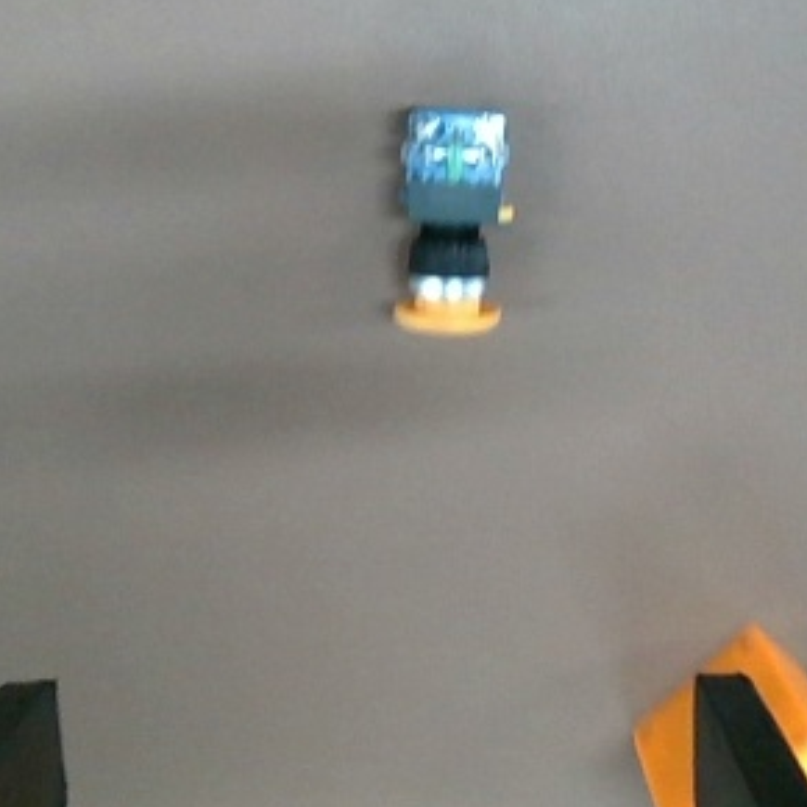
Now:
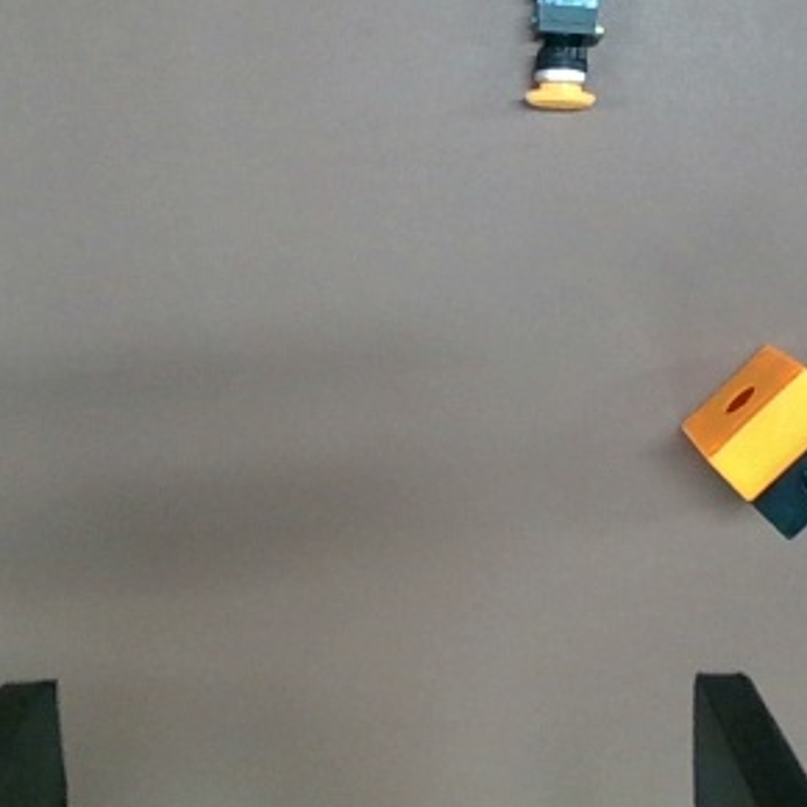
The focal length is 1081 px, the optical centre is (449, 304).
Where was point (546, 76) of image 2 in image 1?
[426, 288]
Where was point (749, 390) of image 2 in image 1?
hidden
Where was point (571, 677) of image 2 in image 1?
out of view
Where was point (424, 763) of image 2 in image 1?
out of view
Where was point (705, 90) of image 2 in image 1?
[664, 282]
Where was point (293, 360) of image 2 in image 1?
[72, 667]
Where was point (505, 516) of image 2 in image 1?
out of view
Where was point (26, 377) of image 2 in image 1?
out of view
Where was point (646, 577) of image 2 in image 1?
out of view
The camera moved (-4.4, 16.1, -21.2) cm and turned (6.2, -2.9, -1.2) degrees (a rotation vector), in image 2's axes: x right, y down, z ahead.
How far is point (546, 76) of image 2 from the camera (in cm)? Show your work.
In image 1: (426, 288)
Lens distortion: small
Corrected for the turn = (426, 288) rotated by (-6.2, 2.9, 1.2) degrees = (480, 405)
Disparity in y = 405 − 76 = 329 px
Pixels from centre = 405 − 304 = 101 px
Depth = (focal length × move down − pixels from centre × move ahead) ÷ disparity = (1081 × 16.1 − 101 × (-21.2)) ÷ 329 = (17404.1 − (-2141.2)) ÷ 329 = 19545.3 ÷ 329 = 59.4 cm
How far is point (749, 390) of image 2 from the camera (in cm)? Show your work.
In image 1: hidden, so can't triangulate
Depth by eye ≈ 60.5 cm
